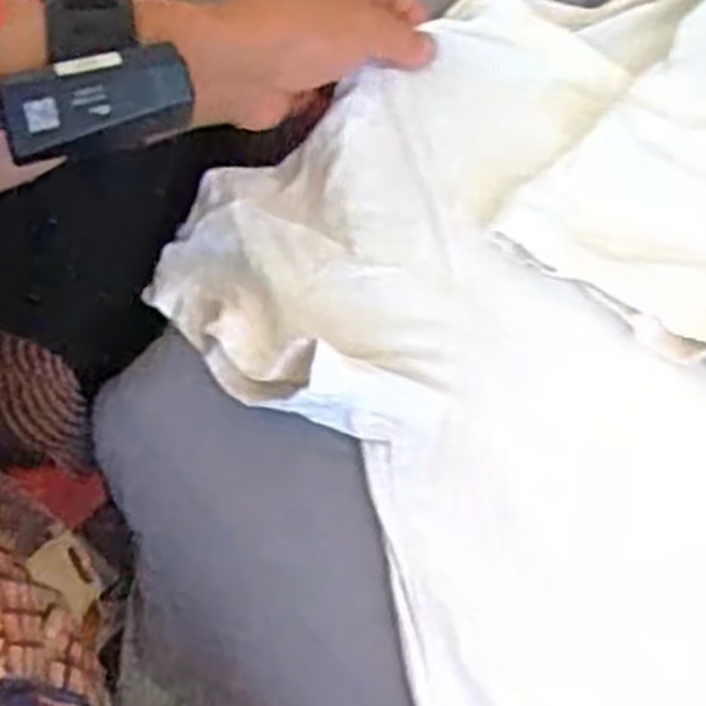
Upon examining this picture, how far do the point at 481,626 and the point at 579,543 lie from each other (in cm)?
4.8

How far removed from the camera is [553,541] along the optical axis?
40.2 cm

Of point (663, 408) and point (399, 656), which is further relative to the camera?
point (663, 408)

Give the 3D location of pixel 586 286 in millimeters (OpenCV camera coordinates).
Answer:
(93, -27, 446)

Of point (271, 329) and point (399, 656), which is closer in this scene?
point (399, 656)

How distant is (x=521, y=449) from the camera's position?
1.355 feet

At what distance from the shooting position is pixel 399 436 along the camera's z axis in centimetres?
40.8

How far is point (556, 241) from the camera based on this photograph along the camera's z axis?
17.85 inches

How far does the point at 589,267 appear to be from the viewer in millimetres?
450

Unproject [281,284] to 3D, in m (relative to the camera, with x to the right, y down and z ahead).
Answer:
(-0.029, -0.028, 0.448)

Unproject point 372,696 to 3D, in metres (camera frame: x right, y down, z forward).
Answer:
(0.006, 0.115, 0.387)

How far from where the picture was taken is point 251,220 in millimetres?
465

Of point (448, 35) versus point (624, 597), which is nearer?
point (624, 597)

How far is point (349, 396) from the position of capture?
0.397 m

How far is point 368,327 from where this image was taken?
0.430 m

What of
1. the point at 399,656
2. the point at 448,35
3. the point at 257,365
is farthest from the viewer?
the point at 448,35

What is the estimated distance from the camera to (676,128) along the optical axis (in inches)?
19.17

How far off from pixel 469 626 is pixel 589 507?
0.063 meters

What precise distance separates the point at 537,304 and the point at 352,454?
0.317 ft

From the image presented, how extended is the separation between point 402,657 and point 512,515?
0.063 m

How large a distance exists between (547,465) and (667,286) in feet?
0.304

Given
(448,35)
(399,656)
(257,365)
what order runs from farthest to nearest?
(448,35), (257,365), (399,656)

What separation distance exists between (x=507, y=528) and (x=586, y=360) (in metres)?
0.074
